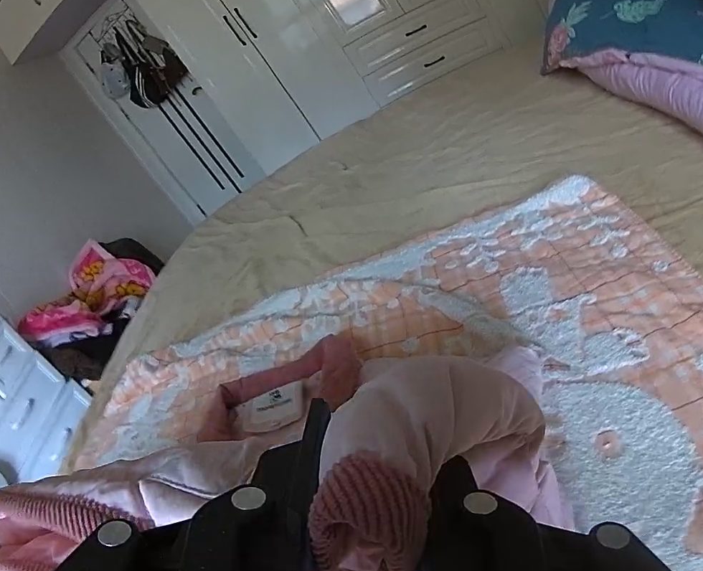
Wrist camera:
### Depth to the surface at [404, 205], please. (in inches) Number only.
30.9

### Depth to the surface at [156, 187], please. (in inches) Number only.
127.6

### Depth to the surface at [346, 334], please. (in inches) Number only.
22.3

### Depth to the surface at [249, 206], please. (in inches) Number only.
56.4

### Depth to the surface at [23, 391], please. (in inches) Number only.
51.9

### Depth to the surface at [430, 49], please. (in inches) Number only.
85.4

